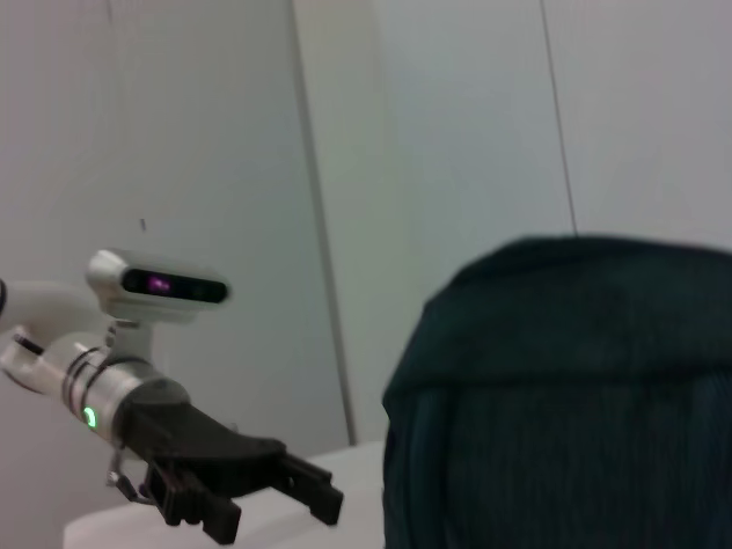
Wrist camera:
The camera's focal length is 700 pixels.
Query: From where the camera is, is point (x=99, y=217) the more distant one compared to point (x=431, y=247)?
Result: Yep.
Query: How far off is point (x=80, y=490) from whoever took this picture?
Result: 1.39 m.
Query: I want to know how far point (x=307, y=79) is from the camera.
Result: 1.50 m.
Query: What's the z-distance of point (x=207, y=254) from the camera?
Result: 1.48 m.
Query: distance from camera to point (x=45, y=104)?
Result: 1.41 m.
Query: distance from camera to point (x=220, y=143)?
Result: 1.49 m.
